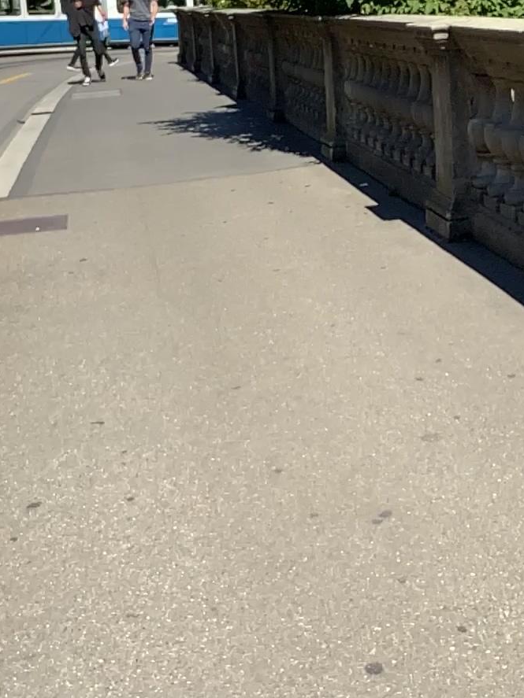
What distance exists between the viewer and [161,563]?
3.04 meters

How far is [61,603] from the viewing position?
2.89 metres

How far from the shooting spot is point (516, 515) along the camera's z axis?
121 inches

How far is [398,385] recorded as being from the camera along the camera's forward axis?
13.5 ft

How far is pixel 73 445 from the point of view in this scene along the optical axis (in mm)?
3844

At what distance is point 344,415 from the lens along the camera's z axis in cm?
388

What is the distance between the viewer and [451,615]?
265 cm

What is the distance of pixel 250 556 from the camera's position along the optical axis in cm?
302
